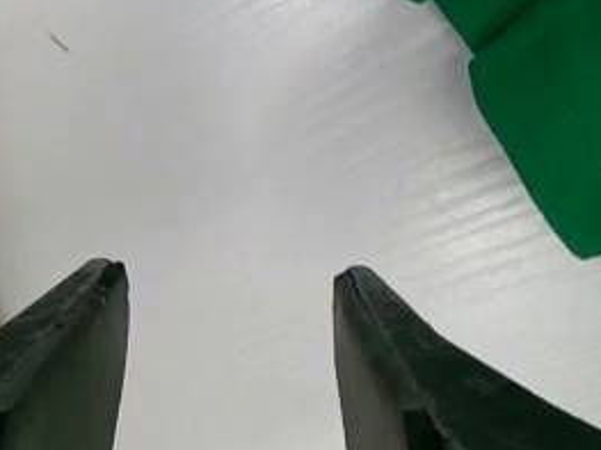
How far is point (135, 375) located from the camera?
272 mm

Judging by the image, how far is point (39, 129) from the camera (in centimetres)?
23.9

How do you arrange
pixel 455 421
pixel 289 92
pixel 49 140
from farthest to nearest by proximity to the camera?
pixel 49 140, pixel 289 92, pixel 455 421

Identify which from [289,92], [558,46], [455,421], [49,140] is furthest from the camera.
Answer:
[49,140]

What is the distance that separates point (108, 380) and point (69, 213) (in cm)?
12.2

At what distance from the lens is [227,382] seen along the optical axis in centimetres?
26.2

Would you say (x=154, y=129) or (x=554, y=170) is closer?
(x=554, y=170)

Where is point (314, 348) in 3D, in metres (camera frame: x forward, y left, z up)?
(0.246, -0.003, -0.033)

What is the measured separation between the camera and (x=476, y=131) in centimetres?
20.3

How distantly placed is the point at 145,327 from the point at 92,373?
0.141m

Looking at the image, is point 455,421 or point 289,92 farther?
point 289,92

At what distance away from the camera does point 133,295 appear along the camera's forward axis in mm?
257

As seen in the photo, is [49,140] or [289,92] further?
[49,140]

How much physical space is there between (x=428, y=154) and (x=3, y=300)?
0.143 metres

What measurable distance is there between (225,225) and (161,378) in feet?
0.200

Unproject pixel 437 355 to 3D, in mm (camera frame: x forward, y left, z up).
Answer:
(100, -15, -14)

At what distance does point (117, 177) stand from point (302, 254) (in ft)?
0.177

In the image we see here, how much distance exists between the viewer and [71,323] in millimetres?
110

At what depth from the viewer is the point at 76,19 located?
0.220 meters

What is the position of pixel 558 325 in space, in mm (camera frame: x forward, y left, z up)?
(221, -62, -24)

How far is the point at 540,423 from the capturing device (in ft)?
0.264

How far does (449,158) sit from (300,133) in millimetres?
36

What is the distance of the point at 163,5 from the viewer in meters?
0.211
